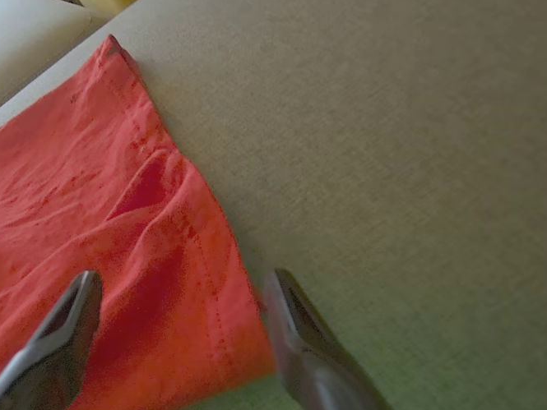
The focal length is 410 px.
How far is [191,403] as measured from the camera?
12.4 cm

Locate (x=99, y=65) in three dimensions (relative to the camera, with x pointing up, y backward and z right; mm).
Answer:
(89, -246, -108)

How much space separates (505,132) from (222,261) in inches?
4.15

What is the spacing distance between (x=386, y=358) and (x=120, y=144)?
0.515 ft

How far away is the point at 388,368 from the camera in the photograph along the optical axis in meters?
0.124

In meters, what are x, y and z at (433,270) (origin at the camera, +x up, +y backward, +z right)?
(-0.021, -0.138, 0.048)

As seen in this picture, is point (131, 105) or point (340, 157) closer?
point (340, 157)

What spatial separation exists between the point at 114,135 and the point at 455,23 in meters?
0.165

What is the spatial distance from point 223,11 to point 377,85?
14.6cm

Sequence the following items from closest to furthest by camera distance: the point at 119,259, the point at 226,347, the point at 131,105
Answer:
the point at 226,347, the point at 119,259, the point at 131,105

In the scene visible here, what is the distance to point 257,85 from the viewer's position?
211 mm

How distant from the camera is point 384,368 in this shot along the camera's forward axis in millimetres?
124

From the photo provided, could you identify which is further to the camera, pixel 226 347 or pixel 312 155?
pixel 312 155

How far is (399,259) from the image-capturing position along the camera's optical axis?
141 mm

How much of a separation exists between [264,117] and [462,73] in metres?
0.077

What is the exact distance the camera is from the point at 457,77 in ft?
0.587

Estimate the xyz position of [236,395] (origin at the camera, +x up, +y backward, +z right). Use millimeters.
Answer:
(-61, -125, -11)

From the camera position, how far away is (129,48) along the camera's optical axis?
1.003ft

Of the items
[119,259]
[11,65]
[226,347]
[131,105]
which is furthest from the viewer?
[11,65]

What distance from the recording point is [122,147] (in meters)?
0.201

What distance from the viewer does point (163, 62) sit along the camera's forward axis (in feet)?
0.864

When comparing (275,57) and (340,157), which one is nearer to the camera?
(340,157)

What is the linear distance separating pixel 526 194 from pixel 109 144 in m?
0.180
